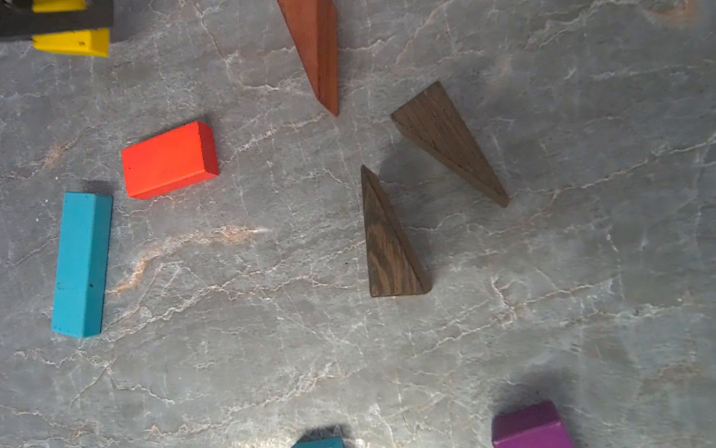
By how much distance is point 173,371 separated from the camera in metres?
0.253

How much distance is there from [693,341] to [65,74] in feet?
1.331

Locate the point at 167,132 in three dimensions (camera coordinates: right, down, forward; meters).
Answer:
(-0.127, -0.056, 0.269)

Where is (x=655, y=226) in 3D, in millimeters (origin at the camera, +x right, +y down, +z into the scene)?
(131, 2, 195)

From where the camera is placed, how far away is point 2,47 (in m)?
0.318

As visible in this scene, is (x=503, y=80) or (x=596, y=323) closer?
(x=596, y=323)

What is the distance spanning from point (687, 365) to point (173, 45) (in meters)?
0.324

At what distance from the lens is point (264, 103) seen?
252mm

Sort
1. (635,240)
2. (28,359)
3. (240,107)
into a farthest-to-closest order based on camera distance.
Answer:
1. (28,359)
2. (240,107)
3. (635,240)

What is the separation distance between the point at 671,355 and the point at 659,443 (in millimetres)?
36

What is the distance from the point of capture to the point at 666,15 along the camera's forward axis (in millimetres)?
203

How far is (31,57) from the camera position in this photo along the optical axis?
308 mm

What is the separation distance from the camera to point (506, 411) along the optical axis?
0.666 ft

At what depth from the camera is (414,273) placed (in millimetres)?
191

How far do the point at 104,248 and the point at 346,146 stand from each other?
0.179m

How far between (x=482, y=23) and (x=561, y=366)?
162 mm

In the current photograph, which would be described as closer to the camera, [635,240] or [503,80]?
[635,240]

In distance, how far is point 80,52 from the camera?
24.5 centimetres

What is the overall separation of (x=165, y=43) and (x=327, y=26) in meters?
0.123

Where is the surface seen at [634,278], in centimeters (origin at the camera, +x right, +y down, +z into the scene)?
(12.3, 2.4, 19.5)

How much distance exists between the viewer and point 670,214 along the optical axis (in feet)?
0.637

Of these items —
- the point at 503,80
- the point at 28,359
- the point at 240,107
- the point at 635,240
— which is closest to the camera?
the point at 635,240

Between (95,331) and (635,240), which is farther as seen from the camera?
(95,331)
